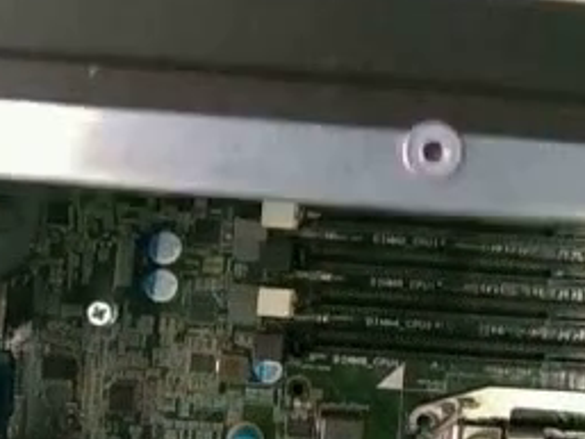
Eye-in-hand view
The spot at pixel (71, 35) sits 7.3 centimetres from the camera.
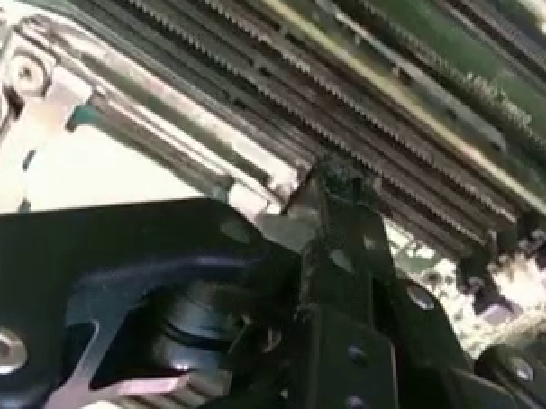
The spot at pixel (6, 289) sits 7.8 centimetres from the camera.
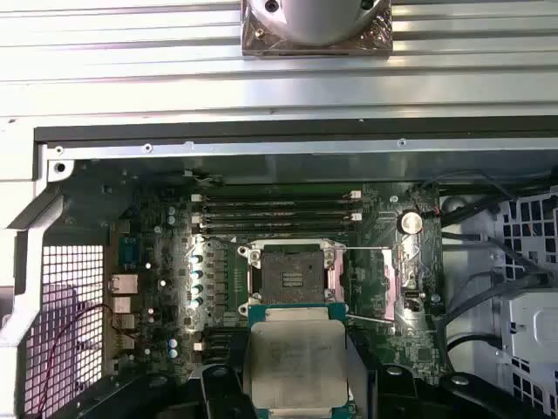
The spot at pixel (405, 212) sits 32.9 centimetres from the camera.
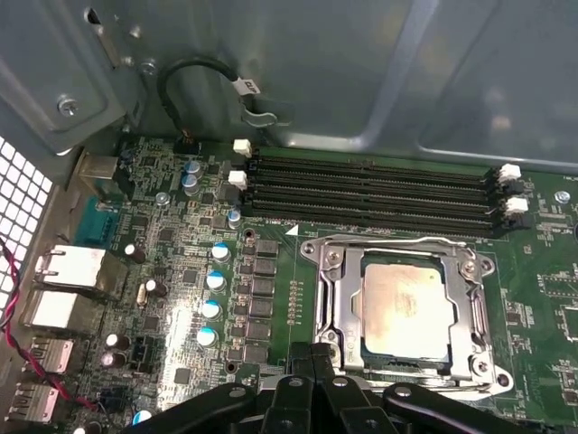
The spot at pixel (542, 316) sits 17.9 centimetres from the camera.
